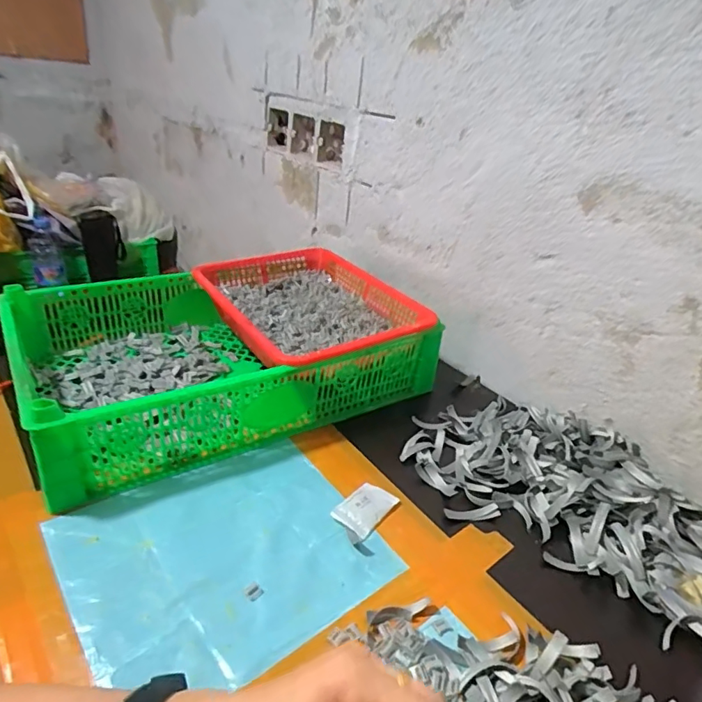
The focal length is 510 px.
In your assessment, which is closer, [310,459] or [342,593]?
[342,593]

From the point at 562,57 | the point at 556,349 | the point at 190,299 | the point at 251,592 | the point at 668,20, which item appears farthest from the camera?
the point at 190,299

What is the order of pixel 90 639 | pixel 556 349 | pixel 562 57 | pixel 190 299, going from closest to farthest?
pixel 90 639 < pixel 562 57 < pixel 556 349 < pixel 190 299

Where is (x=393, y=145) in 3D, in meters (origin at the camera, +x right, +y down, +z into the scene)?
(0.064, -0.311, 0.773)

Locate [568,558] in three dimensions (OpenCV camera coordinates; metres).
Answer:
(0.202, 0.193, 0.473)

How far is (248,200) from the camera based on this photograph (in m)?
1.150

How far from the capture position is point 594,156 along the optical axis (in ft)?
1.808

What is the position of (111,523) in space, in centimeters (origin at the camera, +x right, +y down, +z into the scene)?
(-21.2, 15.2, 45.1)

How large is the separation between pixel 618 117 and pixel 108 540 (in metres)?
0.635

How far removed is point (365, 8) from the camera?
75.8 cm

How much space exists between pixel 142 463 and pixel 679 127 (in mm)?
611

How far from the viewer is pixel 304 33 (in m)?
0.854

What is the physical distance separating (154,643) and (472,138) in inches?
25.36

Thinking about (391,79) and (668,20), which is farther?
(391,79)

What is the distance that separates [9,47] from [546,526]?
5.315 feet

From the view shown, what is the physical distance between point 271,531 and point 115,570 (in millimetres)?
128

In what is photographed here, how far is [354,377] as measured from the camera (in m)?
0.604

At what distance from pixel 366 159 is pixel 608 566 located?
25.68 inches

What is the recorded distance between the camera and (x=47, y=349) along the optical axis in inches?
24.86

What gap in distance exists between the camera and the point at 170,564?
16.53 inches

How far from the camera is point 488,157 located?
65.1 cm

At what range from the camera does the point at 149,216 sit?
4.624ft

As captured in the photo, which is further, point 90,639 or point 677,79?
point 677,79
